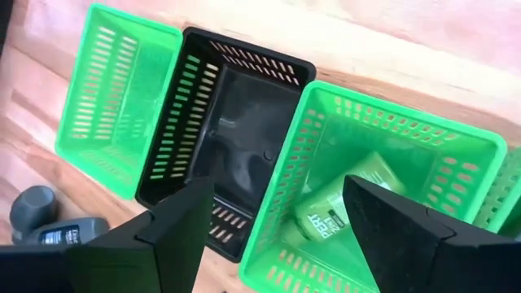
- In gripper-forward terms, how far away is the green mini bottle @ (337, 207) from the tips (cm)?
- It's 7.1 centimeters.
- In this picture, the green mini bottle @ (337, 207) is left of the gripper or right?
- Right.
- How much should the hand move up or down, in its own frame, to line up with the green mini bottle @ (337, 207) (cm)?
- It's 5.5 centimeters down in the gripper's frame.
